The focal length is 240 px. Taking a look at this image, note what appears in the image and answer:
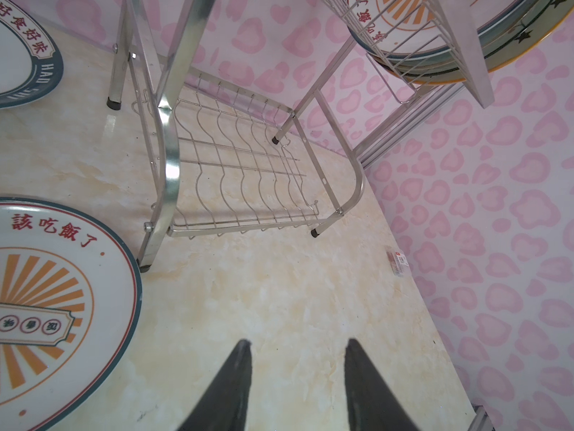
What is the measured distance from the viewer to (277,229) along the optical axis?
436mm

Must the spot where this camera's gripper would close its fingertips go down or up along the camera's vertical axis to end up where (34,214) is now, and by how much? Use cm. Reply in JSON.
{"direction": "up", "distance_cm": 5.1}

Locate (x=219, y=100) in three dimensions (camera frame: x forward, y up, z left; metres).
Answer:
(0.525, 0.230, 0.145)

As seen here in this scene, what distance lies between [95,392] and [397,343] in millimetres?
492

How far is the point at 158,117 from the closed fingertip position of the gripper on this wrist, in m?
0.189

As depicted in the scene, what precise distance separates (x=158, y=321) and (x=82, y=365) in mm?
64

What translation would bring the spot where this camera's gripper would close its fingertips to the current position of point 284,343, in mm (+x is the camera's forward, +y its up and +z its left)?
(241, -116, 6)

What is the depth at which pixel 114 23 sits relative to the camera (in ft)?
1.313

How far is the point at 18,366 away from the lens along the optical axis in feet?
0.627

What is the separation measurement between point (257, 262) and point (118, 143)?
241mm

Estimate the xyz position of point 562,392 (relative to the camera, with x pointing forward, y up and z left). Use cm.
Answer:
(49.0, -35.3, -59.2)

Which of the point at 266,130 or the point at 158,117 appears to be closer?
the point at 158,117

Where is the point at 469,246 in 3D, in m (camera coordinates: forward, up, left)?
(0.638, -0.080, -0.502)

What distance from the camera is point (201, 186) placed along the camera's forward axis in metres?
0.378

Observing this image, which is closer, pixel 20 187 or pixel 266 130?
pixel 20 187

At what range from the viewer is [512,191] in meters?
0.581

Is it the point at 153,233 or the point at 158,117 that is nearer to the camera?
the point at 158,117

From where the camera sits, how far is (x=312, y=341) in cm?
36.4

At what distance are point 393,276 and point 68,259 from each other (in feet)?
2.042

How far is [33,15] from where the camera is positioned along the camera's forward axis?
35.9cm

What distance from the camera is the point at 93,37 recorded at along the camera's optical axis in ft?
1.331

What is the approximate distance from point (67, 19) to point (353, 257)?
0.631 m

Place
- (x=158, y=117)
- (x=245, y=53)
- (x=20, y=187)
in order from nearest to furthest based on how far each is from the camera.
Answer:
(x=158, y=117)
(x=20, y=187)
(x=245, y=53)

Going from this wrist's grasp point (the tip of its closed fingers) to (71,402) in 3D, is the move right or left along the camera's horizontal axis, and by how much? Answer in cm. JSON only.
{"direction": "left", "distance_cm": 16.7}

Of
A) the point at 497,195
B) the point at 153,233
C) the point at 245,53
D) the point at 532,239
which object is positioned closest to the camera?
the point at 153,233

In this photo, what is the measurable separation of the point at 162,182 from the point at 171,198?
13 mm

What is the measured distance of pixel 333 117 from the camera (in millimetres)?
445
